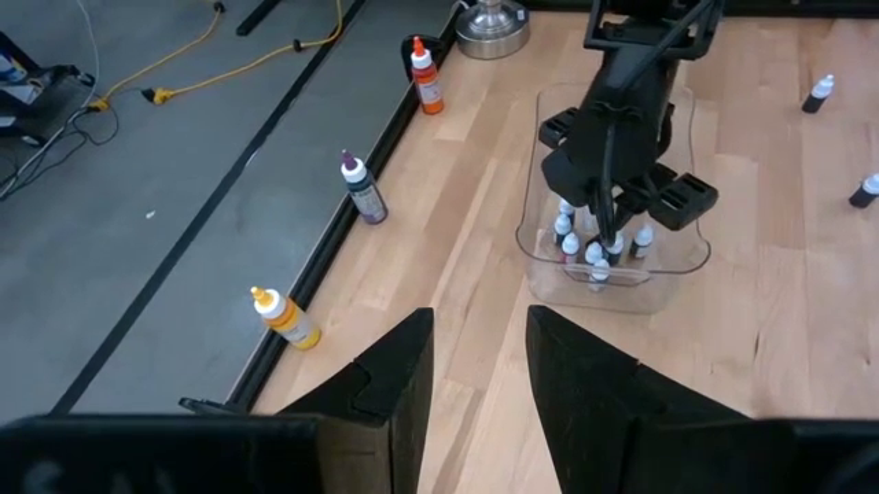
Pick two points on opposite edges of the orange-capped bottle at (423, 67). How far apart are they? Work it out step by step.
Physical span: about 11.2 cm
Edge pixels: (418, 38), (432, 113)
Apparent span = sqrt((432 - 418)^2 + (113 - 38)^2) = 76 px
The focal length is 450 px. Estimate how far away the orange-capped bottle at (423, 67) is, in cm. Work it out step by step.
Depth = focal length * physical span / apparent span = 450 * 11.2 / 76 = 66.3 cm
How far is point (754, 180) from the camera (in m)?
0.531
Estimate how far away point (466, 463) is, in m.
0.421
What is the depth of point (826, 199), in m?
0.501
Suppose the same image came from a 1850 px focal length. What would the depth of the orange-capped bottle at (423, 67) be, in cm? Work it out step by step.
Depth = focal length * physical span / apparent span = 1850 * 11.2 / 76 = 272.6 cm
